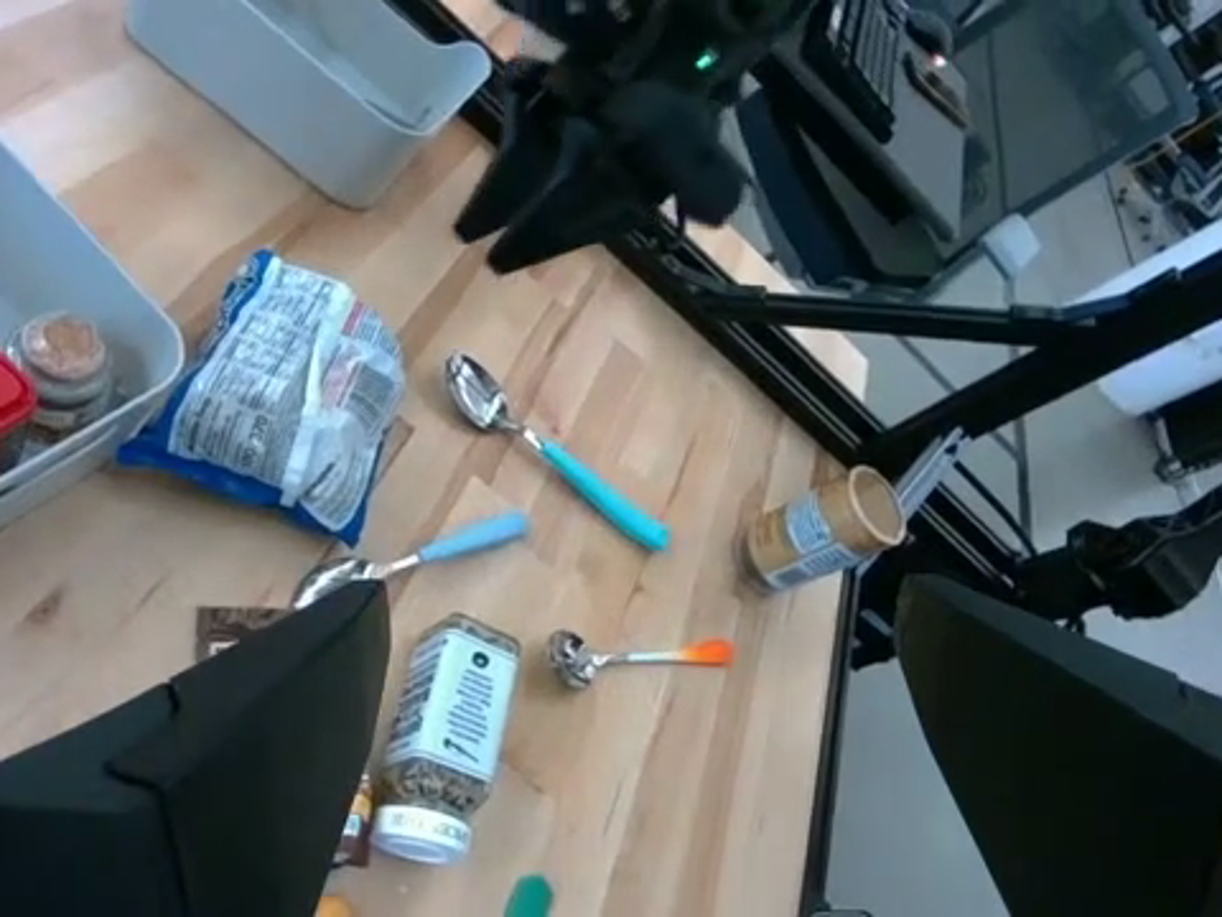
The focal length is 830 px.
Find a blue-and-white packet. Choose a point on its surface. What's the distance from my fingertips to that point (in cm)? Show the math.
Where the fingertips would meet: pixel (648, 610), depth: about 11.0 cm
Blue-and-white packet: pixel (283, 365), depth: about 39.9 cm
Ahead = object depth - fingertip depth = 39.9 - 11.0 = 28.9 cm
Right of the fingertips: about -15.0 cm
Down from the fingertips: about -6.8 cm
Distance = sqrt(ahead^2 + right^2 + down^2) = sqrt(28.9^2 + (-15.0)^2 + (-6.8)^2) = 33.3 cm
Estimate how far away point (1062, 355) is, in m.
0.638
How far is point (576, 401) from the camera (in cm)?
59.2
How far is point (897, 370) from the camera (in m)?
2.975
